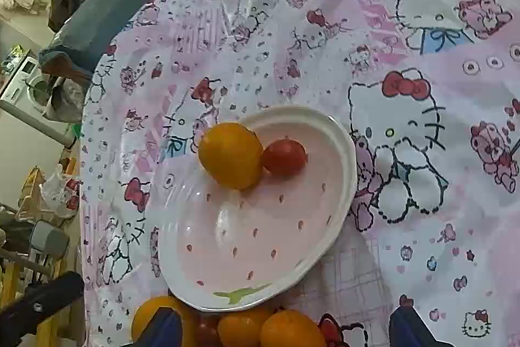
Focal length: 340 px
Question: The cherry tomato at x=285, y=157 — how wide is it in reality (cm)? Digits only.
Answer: 3.6

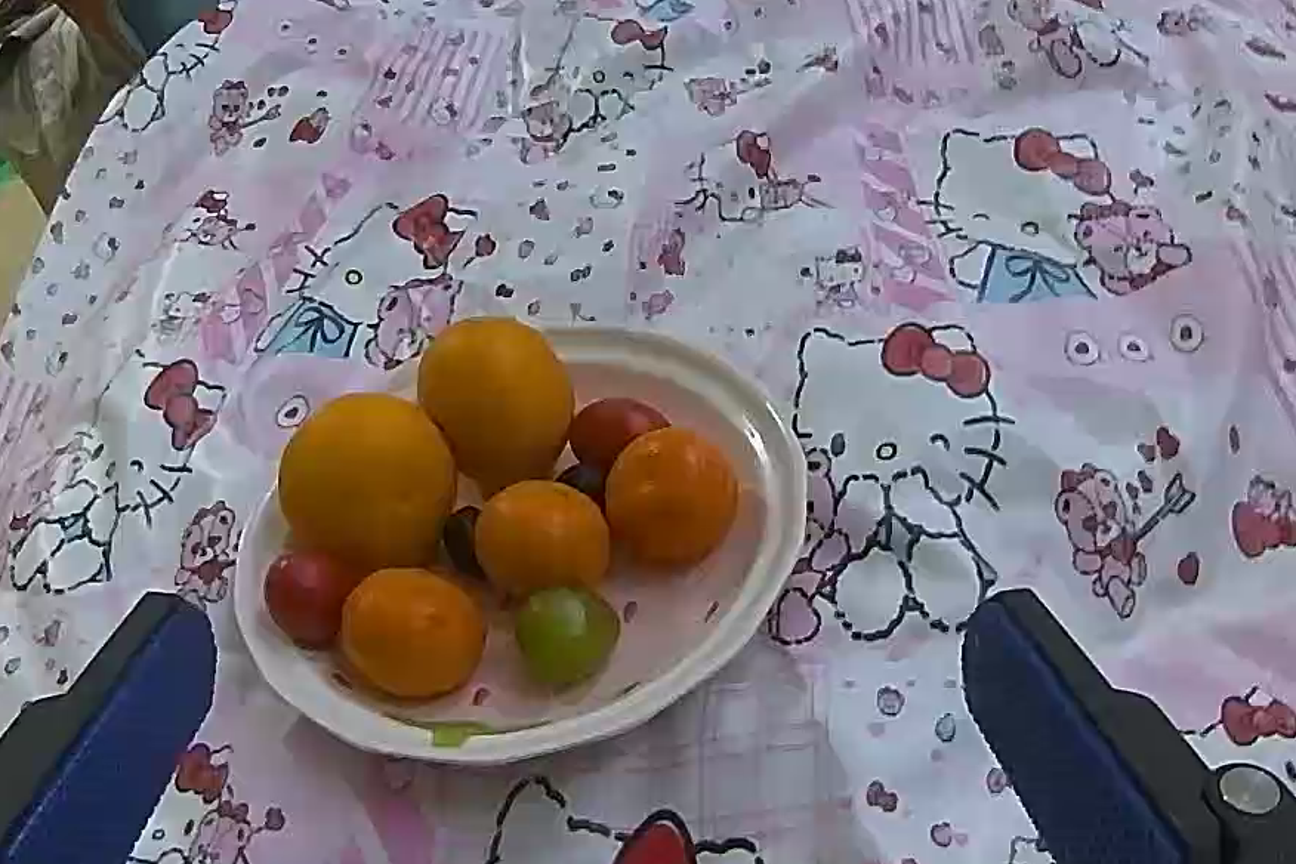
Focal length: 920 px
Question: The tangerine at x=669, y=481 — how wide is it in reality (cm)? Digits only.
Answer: 4.3

